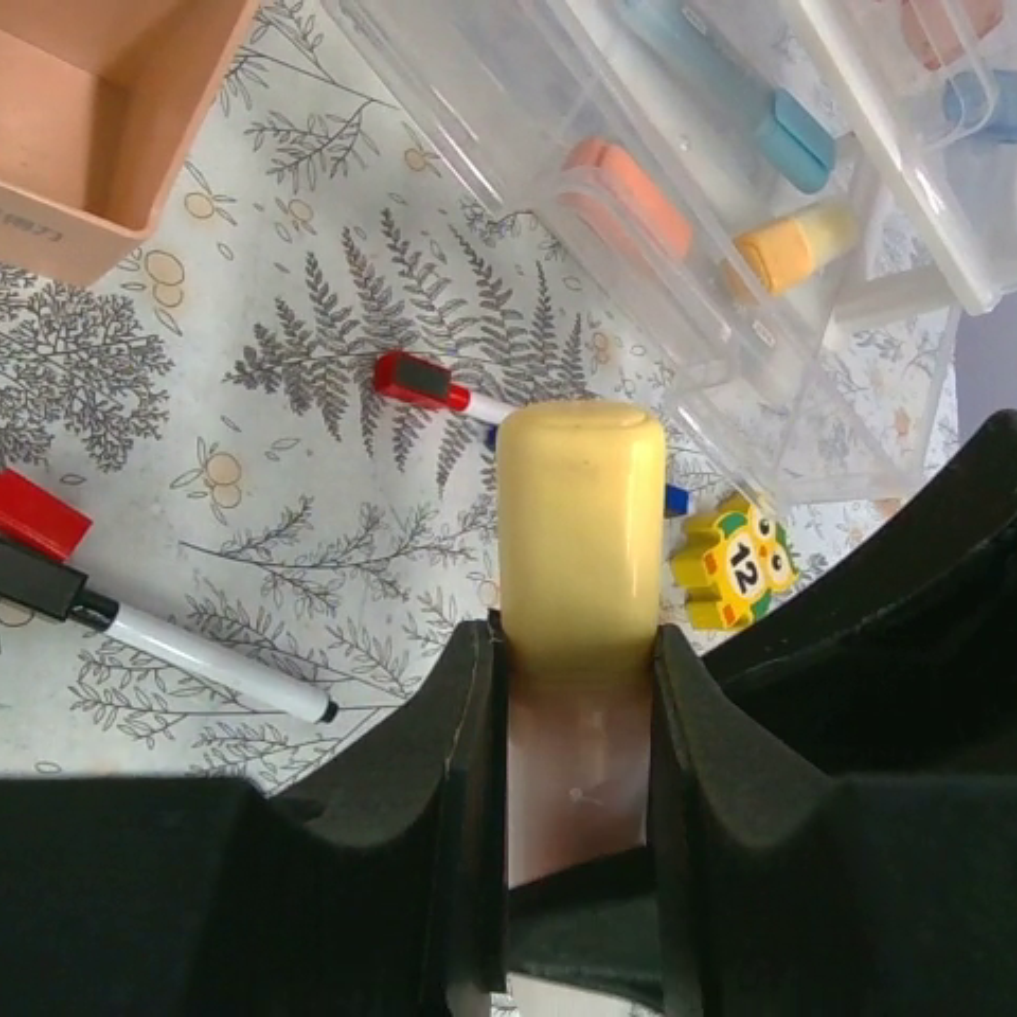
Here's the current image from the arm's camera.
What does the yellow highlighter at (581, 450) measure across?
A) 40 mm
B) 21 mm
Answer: B)
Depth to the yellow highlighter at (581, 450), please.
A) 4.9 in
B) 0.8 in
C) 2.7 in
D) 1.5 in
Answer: A)
